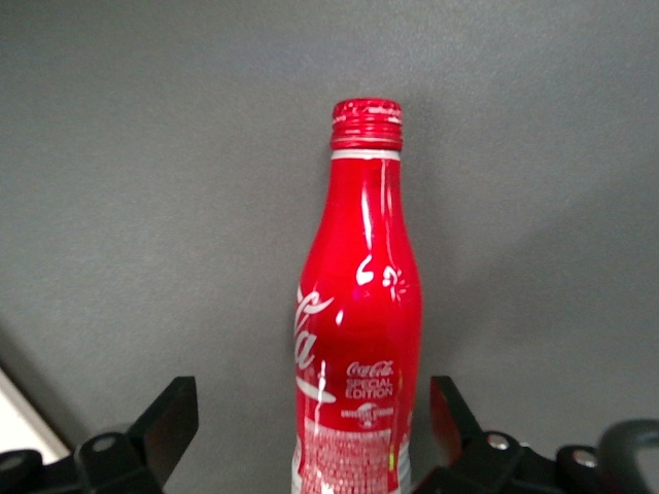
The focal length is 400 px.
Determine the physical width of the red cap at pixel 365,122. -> About 1.8 centimeters
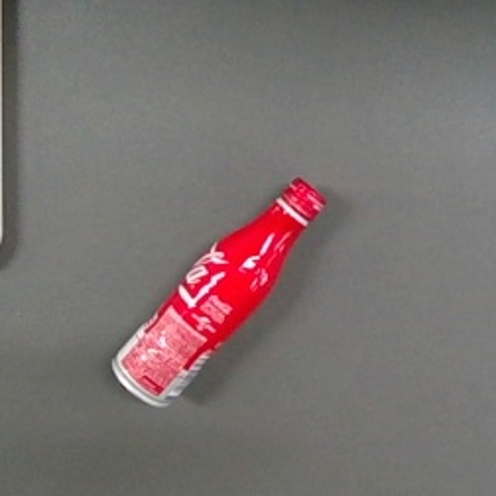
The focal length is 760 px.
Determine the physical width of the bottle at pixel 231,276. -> About 5.1 centimeters
